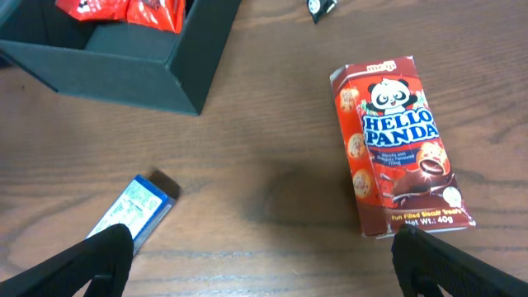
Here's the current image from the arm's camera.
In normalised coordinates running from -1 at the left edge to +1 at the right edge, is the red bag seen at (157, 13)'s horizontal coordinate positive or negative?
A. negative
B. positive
A
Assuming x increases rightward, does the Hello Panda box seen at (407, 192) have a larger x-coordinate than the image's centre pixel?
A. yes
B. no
A
